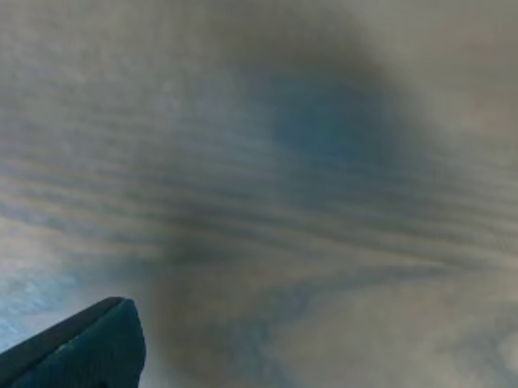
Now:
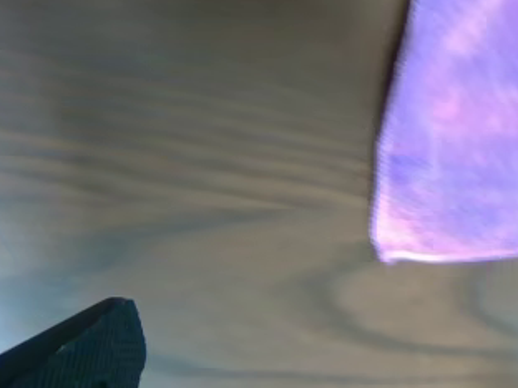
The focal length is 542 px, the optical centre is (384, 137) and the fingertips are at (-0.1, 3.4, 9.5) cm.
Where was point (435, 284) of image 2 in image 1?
out of view
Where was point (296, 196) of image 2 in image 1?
[458, 255]
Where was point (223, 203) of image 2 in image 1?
[383, 260]
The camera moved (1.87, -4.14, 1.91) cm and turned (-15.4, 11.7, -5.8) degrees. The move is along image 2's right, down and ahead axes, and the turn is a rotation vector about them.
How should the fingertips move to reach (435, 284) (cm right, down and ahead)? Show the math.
In image 1: out of view, so can't triangulate
Estimated depth ≈ 29.4 cm
Right of the camera = (x − centre x) × depth ÷ focal length = (435 − 384) × 29.4 ÷ 542 = 2.8 cm
Down from the camera = (y − centre y) × depth ÷ focal length = (284 − 137) × 29.4 ÷ 542 = 8.0 cm
From the fingertips = (right, down, depth) − fingertips = (2.8, 8.0, 29.4) − (-0.1, 3.4, 9.5) = (2.9, 4.6, 19.9) cm
Between the fingers? no
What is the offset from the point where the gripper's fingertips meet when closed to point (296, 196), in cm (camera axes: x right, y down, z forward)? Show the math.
In image 1: (458, 255)
Lens distortion: small
Without the rotation = (458, 255) rotated by (15.4, -11.7, 5.8) degrees = (341, 108)
Disparity in y = 108 − 196 = -88 px
Pixels from centre = 108 − 137 = -29 px
Depth = (focal length × move down − pixels from centre × move ahead) ÷ disparity = (542 × (-4.14) − (-29) × 1.91) ÷ (-88) = (-2243.88 − (-55.39)) ÷ (-88) = -2188.49 ÷ (-88) = 24.9 cm
Right of the camera = (x − centre x) × depth ÷ focal length = (296 − 384) × 24.9 ÷ 542 = -4.0 cm
Down from the camera = (y − centre y) × depth ÷ focal length = (196 − 137) × 24.9 ÷ 542 = 2.7 cm
From the fingertips = (right, down, depth) − fingertips = (-4.0, 2.7, 24.9) − (-0.1, 3.4, 9.5) = (-3.9, -0.7, 15.4) cm
Between the fingers? no
